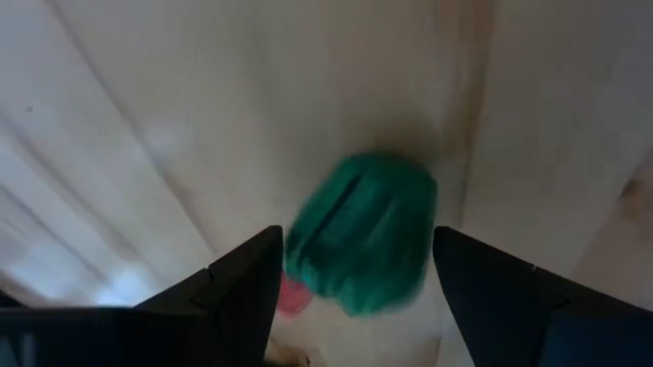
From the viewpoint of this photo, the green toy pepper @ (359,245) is 11.1 centimeters away.
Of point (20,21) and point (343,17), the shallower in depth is point (343,17).
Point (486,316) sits 7.8 centimeters from the camera.
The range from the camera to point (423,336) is 21.8 centimeters.
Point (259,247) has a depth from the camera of 8.6 centimeters.
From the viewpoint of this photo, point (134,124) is 14.3 centimeters away.
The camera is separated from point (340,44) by 9.7 centimeters.
